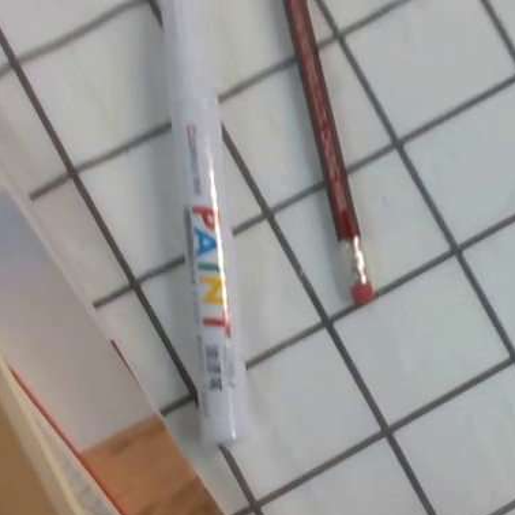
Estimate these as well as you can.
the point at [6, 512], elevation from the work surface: 0.036 meters.
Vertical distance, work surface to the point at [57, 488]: 0.030 meters.
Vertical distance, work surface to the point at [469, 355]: 0.000 meters.
